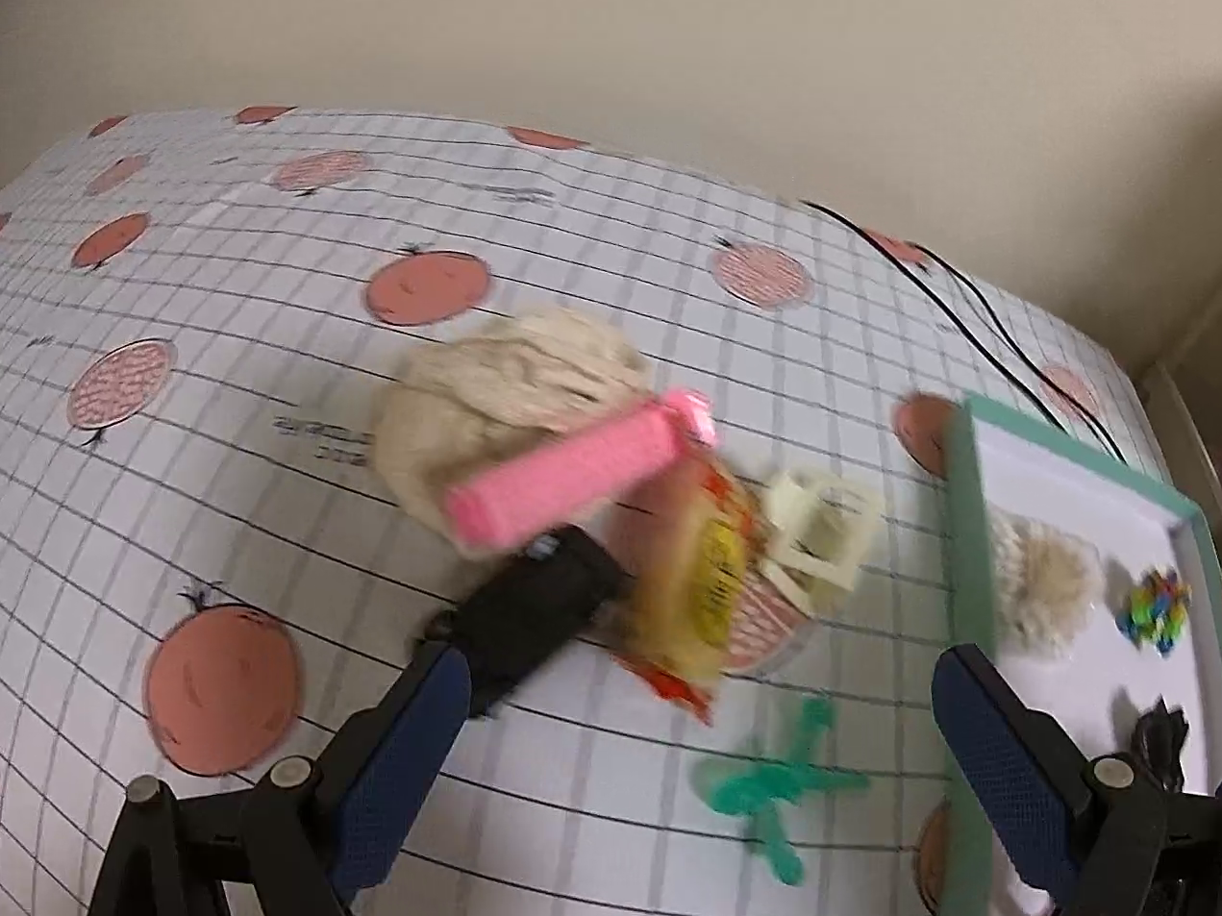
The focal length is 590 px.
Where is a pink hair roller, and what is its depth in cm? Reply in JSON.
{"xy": [510, 503], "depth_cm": 16.2}
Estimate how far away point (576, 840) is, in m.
0.158
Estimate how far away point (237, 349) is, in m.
0.219
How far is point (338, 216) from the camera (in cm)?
28.9
